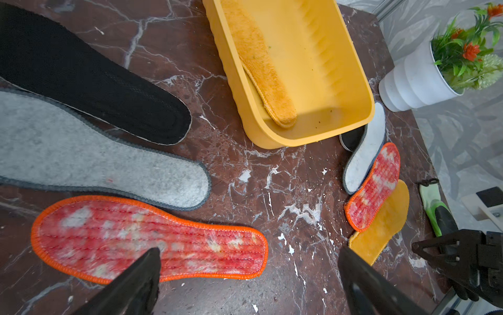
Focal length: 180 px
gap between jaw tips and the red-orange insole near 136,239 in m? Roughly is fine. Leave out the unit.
0.16
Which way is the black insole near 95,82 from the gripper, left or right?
left
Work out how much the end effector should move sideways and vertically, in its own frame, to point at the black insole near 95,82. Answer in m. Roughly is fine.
left by 0.18; up by 0.07
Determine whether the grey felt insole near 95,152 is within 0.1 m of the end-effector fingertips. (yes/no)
No
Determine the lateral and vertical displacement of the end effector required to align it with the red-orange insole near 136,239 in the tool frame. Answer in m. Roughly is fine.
left by 0.12; down by 0.07
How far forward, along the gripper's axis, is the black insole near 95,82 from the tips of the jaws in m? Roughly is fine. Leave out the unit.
0.15
